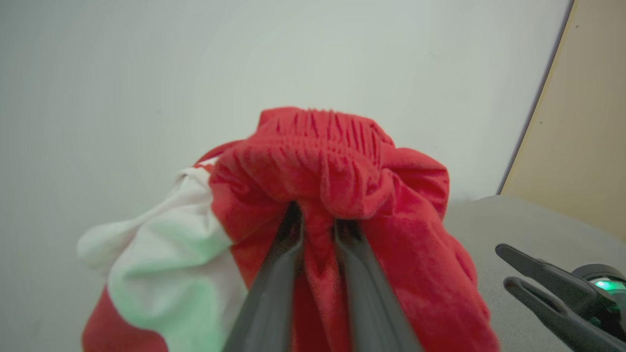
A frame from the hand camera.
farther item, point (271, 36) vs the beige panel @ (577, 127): the beige panel @ (577, 127)
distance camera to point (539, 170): 98.0cm
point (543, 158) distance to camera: 96.8cm
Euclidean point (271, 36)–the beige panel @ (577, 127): 115.8cm
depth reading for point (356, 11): 55.8cm
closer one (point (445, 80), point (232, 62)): point (232, 62)
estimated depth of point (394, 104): 72.0cm
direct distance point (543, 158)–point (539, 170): 5.3cm
